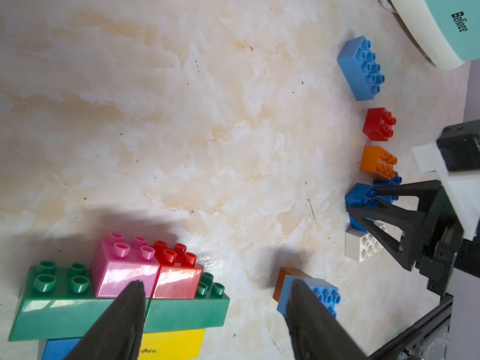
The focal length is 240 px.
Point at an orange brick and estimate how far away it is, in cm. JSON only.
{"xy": [378, 162], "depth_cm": 31.1}
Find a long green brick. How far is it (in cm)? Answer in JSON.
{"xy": [57, 314], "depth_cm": 11.8}
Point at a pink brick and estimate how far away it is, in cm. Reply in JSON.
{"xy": [125, 261], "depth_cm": 13.4}
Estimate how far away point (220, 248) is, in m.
0.209
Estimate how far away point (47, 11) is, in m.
0.132
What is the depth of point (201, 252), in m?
0.199
